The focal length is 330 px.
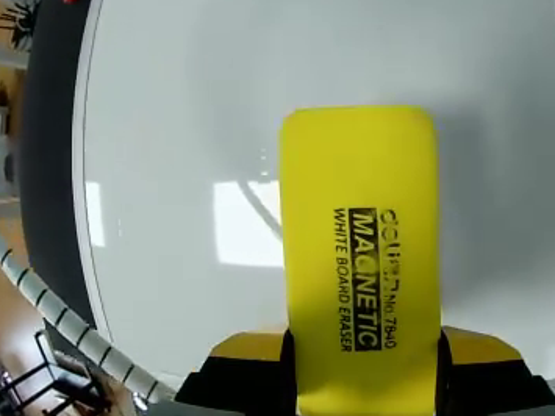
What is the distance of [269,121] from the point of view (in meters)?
0.175

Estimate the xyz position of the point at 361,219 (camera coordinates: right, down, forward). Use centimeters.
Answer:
(2.3, 0.3, 8.7)

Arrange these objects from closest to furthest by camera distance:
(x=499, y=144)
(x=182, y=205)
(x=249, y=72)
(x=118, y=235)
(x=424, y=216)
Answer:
(x=424, y=216)
(x=499, y=144)
(x=249, y=72)
(x=182, y=205)
(x=118, y=235)

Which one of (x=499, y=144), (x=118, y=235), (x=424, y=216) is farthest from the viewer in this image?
(x=118, y=235)

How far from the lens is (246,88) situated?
0.177 metres

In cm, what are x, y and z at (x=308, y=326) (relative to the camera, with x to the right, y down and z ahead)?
(0.8, 3.4, 9.1)

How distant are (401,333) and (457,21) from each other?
15.8 centimetres

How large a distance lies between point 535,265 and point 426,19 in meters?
0.150

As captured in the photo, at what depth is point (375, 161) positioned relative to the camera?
0.087 metres

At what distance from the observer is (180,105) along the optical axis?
7.57 inches

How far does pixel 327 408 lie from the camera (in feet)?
0.297

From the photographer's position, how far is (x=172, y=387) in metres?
0.228

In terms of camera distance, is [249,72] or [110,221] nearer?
[249,72]

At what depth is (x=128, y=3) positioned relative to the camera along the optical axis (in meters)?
0.203

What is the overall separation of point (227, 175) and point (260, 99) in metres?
0.046

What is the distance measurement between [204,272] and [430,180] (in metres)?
0.154

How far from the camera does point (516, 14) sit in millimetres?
123

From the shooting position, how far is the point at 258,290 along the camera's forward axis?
0.189 m

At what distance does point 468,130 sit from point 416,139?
0.273 feet

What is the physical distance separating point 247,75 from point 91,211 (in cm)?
15.9

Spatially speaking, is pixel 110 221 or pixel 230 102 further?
pixel 110 221

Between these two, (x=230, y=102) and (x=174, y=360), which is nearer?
(x=230, y=102)

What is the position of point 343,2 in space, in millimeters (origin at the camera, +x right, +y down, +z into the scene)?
(30, -113, 155)
